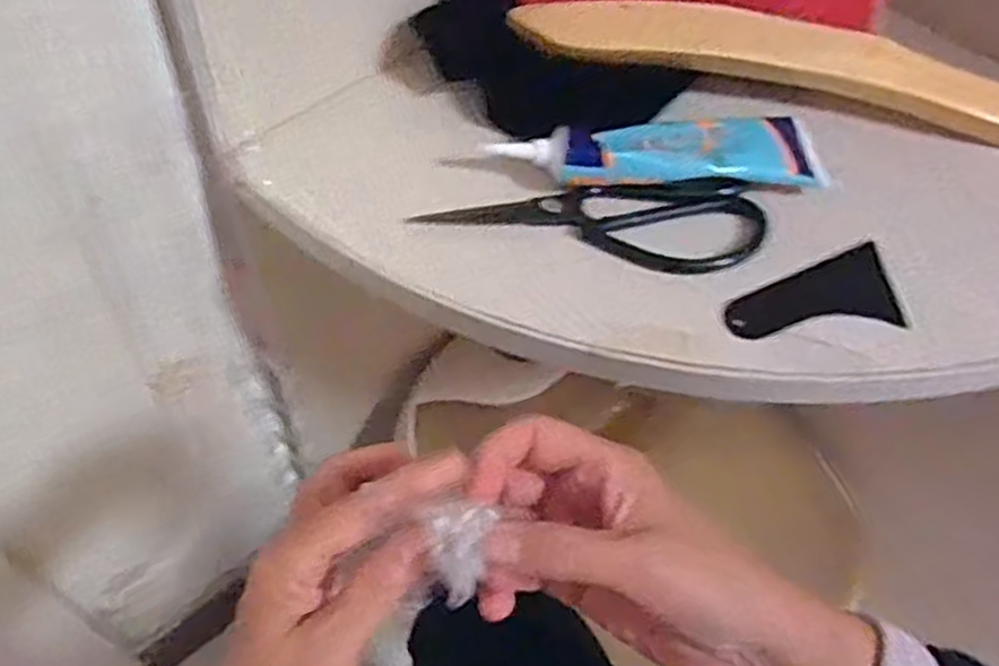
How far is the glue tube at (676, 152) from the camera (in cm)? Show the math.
Edge pixels: (484, 152), (815, 154)
Actual size ≈ 18.6 cm
Size in the image = √((815 - 484)² + (154 - 152)²) = 331 px
Focal length ≈ 840 px
Depth = focal length × actual size / size in the image = 840 × 18.6 / 331 = 47.2 cm
